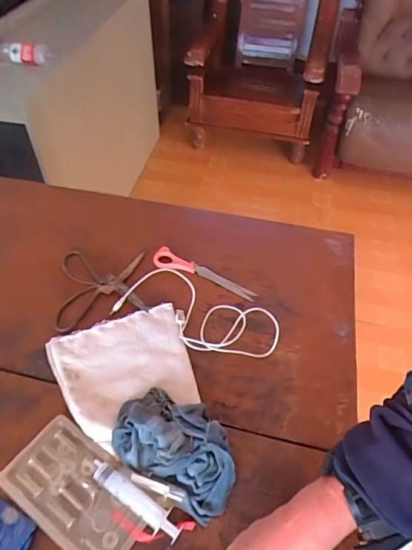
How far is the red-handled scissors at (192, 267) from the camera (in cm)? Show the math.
Edge pixels: (155, 252), (252, 302)
Physical size across the line of sight ≈ 19.0 cm
Size in pixels = √((252 - 155)² + (302 - 252)²) = 109 px
Focal length ≈ 420 px
Distance from the camera = focal length × physical size / size in pixels = 420 × 19.0 / 109 = 73.2 cm
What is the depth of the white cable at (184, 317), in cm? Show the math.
Edge pixels: (129, 288), (275, 350)
Physical size across the line of sight ≈ 25.3 cm
Size in pixels = √((275 - 129)² + (350 - 288)²) = 159 px
Distance from the camera = focal length × physical size / size in pixels = 420 × 25.3 / 159 = 66.8 cm
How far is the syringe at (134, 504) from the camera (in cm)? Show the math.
Edge pixels: (96, 464), (179, 534)
Physical size across the line of sight ≈ 12.4 cm
Size in pixels = √((179 - 96)² + (534 - 464)²) = 109 px
Distance from the camera = focal length × physical size / size in pixels = 420 × 12.4 / 109 = 47.8 cm
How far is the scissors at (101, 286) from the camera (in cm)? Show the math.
Edge pixels: (60, 308), (147, 308)
Physical size across the line of sight ≈ 14.9 cm
Size in pixels = 147 - 60 = 87 px
Distance from the camera = focal length × physical size / size in pixels = 420 × 14.9 / 87 = 71.9 cm
